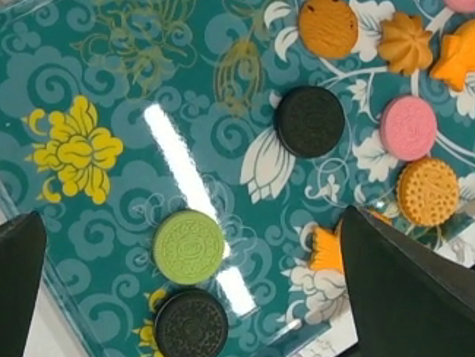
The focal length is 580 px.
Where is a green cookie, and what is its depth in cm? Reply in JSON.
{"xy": [189, 246], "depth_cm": 34.2}
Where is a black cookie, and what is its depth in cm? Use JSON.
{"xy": [192, 325], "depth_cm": 34.1}
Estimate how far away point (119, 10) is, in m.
0.333
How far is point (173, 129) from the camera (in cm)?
34.5
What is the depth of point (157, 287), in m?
0.345
